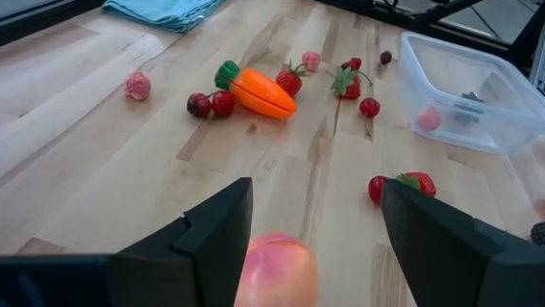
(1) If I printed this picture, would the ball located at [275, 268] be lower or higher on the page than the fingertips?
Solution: lower
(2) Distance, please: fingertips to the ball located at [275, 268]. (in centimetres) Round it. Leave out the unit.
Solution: 10
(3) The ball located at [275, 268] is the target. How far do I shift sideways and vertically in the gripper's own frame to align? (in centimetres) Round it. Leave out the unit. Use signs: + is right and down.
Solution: (-2, 8)
